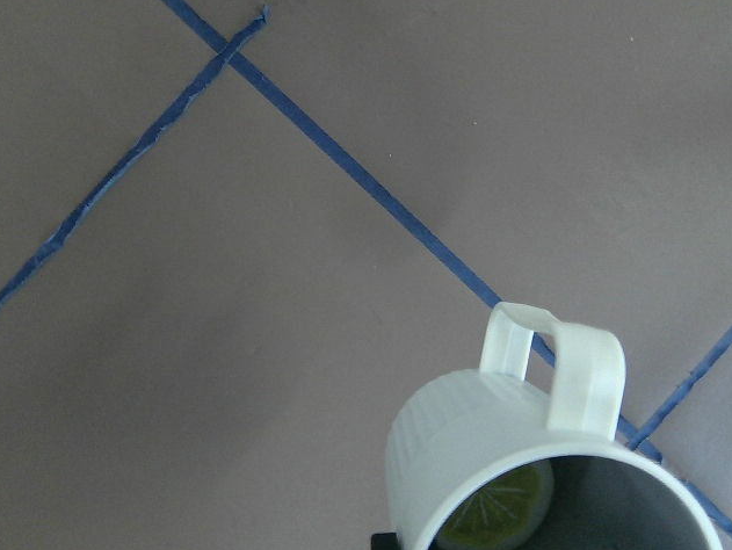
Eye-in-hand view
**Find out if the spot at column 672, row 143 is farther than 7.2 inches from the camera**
yes

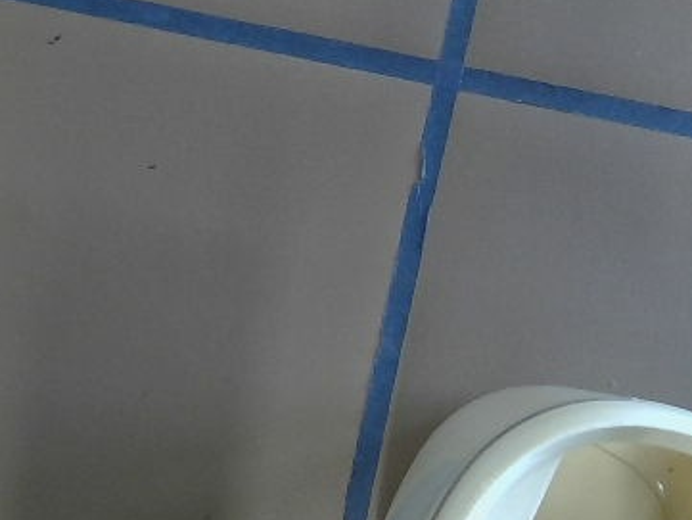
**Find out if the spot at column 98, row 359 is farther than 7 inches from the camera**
yes

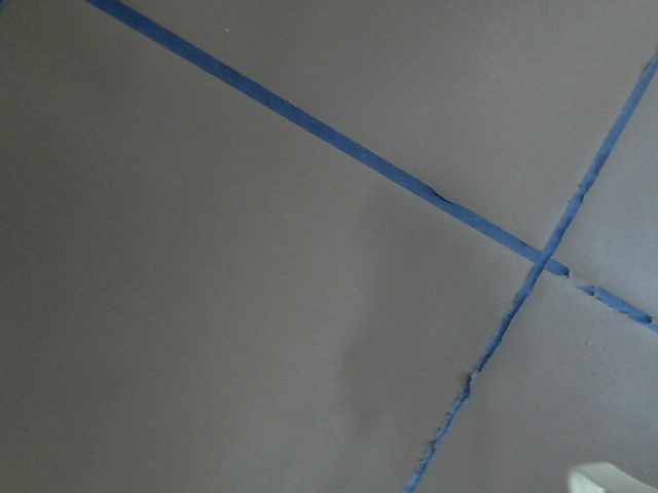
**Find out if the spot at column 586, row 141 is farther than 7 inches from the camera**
yes

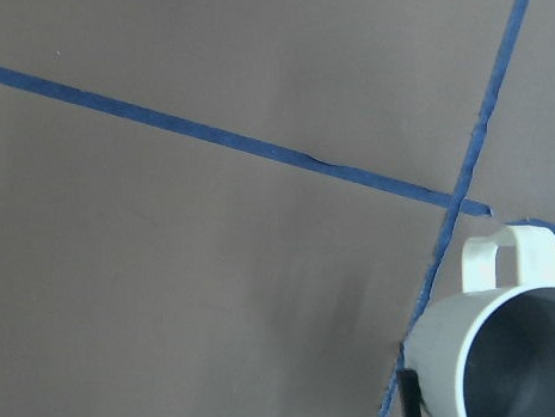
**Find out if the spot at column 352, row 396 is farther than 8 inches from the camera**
yes

